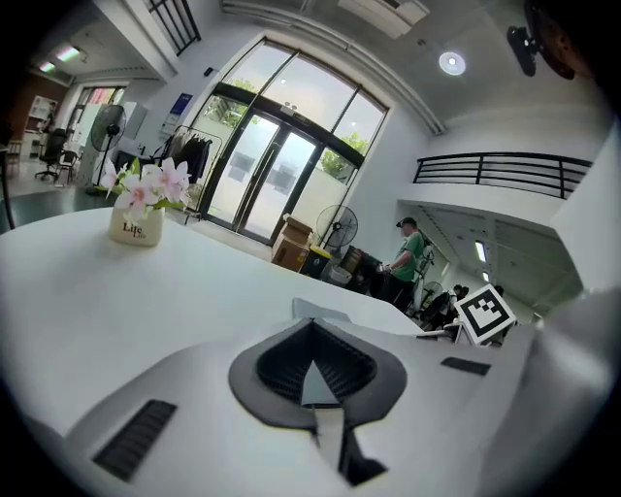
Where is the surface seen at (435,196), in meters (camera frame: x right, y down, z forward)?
(2.381, -0.992, 2.239)

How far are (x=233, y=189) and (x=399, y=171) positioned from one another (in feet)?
11.724

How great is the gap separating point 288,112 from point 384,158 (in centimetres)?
218.6

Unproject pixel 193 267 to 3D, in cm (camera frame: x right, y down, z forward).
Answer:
(-24.3, 4.0, 25.5)

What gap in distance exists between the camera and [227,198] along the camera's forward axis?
2.488 metres

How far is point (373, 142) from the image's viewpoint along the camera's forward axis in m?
2.730

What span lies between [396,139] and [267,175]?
298.4 centimetres

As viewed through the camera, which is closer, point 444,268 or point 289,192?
point 289,192

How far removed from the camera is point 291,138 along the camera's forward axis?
95.99 inches

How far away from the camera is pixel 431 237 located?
3.759m

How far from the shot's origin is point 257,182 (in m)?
2.537

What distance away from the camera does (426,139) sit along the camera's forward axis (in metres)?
2.742

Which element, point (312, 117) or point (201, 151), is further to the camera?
point (312, 117)

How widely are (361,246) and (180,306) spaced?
328.4 centimetres

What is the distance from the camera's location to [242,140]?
87.35 inches

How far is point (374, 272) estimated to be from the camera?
102.31 inches

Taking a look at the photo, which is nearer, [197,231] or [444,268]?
[197,231]
